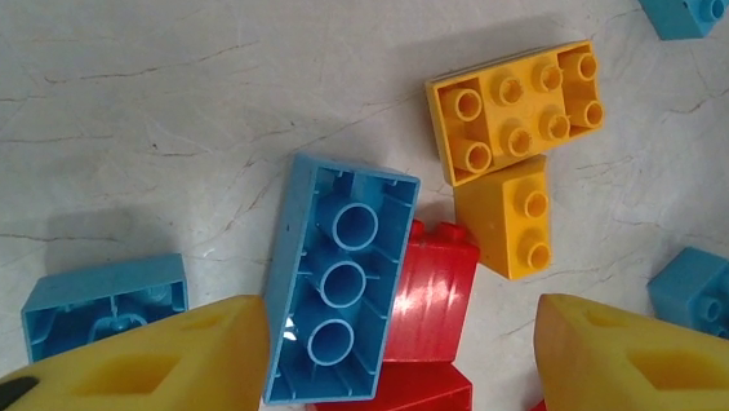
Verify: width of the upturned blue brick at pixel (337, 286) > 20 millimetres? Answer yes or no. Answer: yes
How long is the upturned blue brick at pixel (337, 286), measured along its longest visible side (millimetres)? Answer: around 64 millimetres
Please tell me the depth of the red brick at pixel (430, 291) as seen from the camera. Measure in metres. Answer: around 0.156 metres
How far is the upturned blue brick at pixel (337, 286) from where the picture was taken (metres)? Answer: around 0.140 metres
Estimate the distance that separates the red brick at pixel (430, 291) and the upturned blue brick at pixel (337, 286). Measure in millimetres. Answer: around 32 millimetres
